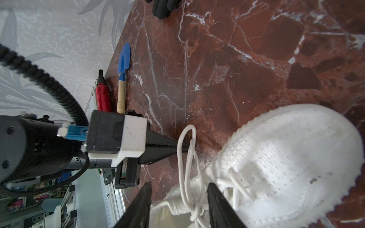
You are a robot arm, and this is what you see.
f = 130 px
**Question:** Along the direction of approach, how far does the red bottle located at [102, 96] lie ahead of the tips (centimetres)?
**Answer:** 34.5 centimetres from the fingertips.

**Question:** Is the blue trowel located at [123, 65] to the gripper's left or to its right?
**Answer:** Left!

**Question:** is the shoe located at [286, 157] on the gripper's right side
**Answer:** Yes

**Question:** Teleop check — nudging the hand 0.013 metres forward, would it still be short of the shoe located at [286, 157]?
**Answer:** Yes

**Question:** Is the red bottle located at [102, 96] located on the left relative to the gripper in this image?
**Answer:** Yes

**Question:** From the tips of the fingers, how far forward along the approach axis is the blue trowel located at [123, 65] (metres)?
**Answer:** Around 0.360 metres forward.

